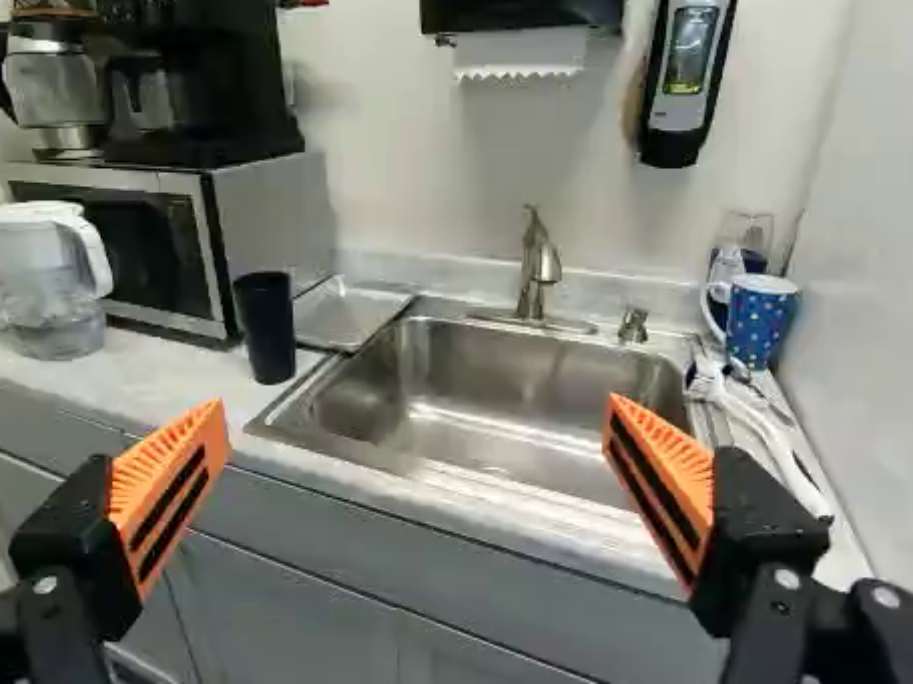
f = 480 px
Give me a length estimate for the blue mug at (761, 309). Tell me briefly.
About 158 millimeters, I think.
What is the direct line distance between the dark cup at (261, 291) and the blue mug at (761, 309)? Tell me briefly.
~785 millimeters
